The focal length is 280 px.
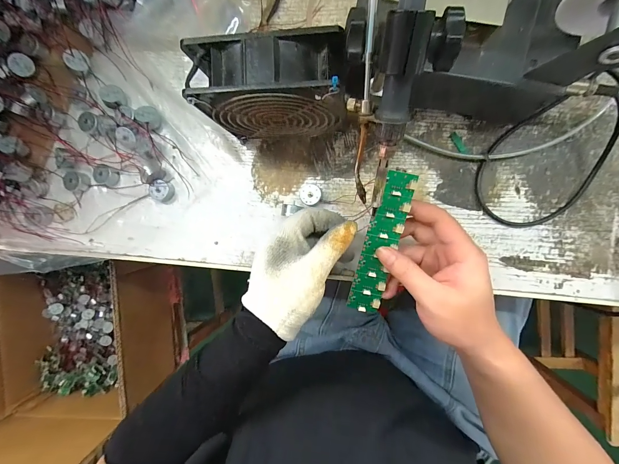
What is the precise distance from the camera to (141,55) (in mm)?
314

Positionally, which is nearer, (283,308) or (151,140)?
(283,308)

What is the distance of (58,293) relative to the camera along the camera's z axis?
1.999 feet

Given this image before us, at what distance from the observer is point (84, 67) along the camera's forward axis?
1.049 feet

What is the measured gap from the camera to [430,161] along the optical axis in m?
0.303

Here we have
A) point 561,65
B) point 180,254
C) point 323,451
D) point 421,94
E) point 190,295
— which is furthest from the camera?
point 190,295

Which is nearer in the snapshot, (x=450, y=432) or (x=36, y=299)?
(x=450, y=432)

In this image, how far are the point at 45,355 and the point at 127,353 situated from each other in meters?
0.241

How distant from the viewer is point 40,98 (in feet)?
1.062

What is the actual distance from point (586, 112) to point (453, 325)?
0.262 meters

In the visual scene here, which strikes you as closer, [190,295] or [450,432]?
[450,432]

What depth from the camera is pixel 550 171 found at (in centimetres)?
28.8

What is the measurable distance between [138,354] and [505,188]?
2.246 feet

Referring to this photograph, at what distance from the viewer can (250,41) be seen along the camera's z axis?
0.197m

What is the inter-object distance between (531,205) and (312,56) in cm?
26.6

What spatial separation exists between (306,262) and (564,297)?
0.911 ft

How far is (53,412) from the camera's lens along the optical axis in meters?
0.586

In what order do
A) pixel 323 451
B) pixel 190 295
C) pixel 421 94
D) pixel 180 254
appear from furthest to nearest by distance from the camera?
pixel 190 295, pixel 180 254, pixel 421 94, pixel 323 451

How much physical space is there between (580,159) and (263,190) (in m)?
0.332

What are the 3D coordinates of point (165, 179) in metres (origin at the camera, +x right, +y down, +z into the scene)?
(-0.169, -0.062, 0.325)

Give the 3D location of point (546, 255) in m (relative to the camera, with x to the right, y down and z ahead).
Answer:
(0.247, 0.025, 0.292)

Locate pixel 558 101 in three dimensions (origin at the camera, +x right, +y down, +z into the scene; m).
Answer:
(0.248, -0.131, 0.279)

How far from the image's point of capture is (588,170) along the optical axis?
0.925 feet
